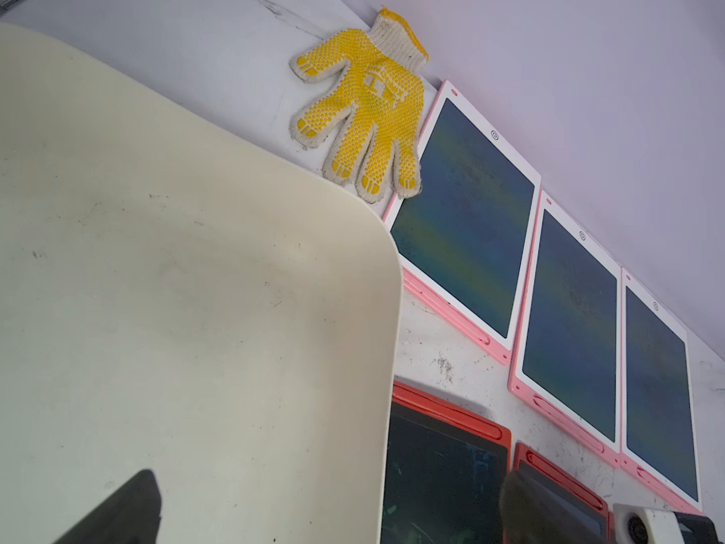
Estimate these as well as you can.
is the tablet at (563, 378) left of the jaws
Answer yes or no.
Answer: No
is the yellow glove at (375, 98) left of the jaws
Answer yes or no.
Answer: No
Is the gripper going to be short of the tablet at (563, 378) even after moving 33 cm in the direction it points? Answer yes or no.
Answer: No
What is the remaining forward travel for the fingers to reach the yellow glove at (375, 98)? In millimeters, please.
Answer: 347 mm
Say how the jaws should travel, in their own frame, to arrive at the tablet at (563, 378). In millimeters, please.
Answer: Right: 260 mm; down: 165 mm; forward: 244 mm
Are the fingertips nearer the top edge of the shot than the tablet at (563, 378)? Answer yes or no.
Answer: No
